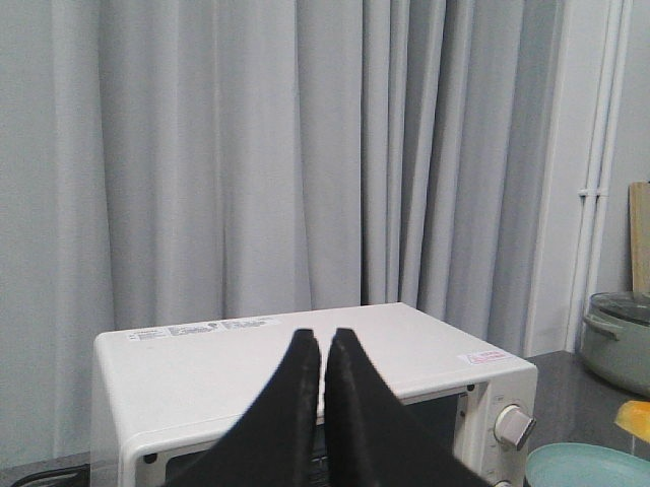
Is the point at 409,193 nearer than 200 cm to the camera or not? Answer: yes
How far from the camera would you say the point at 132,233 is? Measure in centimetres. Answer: 64.9 cm
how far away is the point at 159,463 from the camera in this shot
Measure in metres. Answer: 0.312 m
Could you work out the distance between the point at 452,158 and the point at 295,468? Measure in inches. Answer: 33.7 in
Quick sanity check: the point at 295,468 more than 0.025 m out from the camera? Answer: yes
